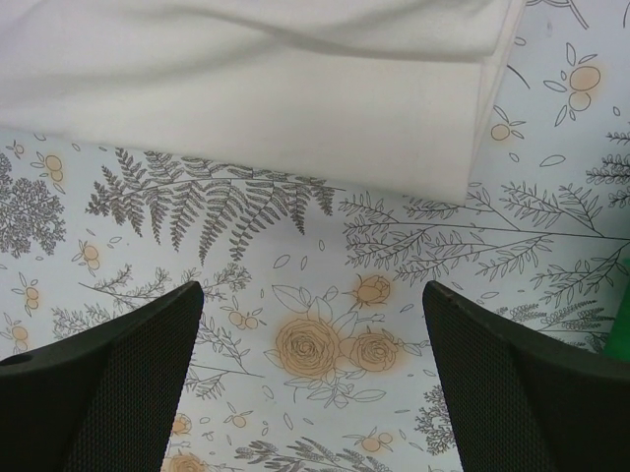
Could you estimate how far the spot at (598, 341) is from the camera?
Roughly 20.7 centimeters.
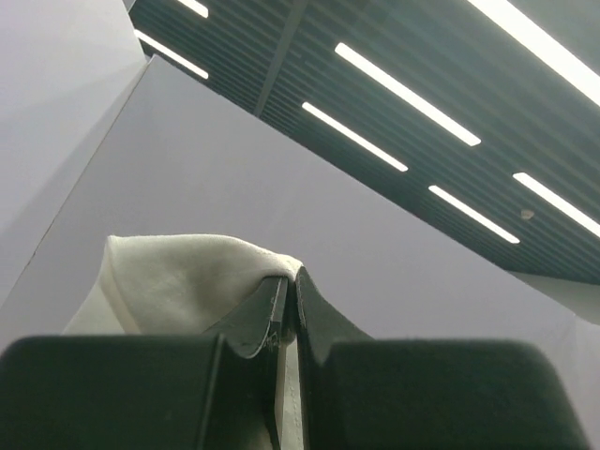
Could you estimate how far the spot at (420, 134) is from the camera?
Roughly 315.2 centimeters.
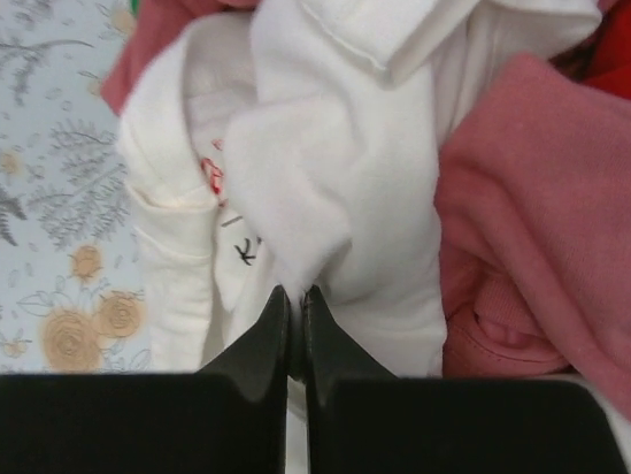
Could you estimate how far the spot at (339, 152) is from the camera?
Roughly 12.5 centimeters.
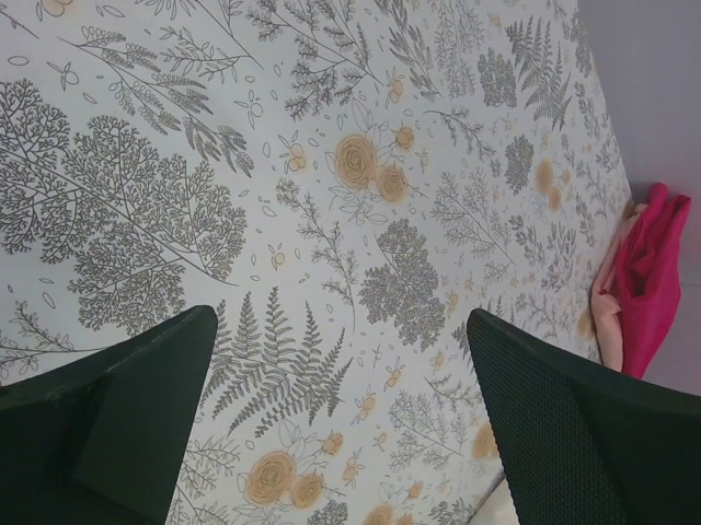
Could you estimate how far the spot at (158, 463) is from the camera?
Roughly 10.7 centimeters.
